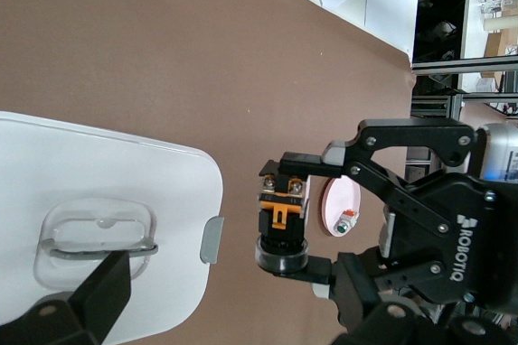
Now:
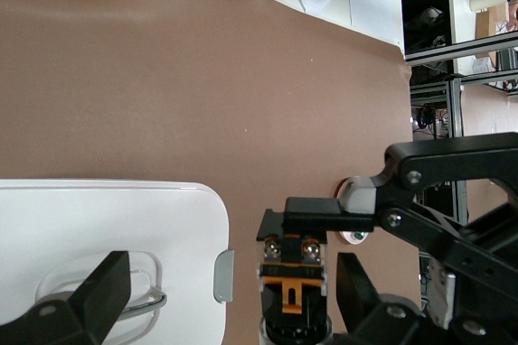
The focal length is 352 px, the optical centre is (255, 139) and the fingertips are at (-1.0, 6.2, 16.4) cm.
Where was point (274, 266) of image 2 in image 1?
[269, 195]
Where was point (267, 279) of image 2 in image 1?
[263, 203]
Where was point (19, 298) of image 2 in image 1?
[27, 225]
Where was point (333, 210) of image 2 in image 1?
[315, 161]
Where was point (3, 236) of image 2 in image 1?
[18, 166]
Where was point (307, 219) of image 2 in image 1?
[296, 165]
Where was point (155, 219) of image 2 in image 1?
[156, 176]
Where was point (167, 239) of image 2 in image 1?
[164, 196]
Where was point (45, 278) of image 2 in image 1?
[51, 212]
